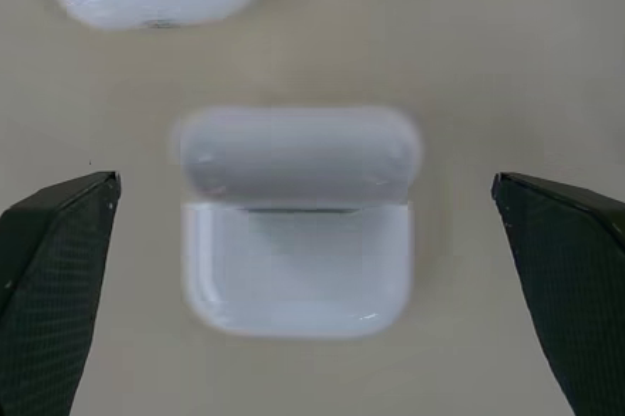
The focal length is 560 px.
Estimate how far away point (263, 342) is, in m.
0.116
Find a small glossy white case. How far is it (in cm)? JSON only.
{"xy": [299, 225], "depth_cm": 11.6}
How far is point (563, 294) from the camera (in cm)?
7.8
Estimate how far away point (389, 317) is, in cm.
10.9
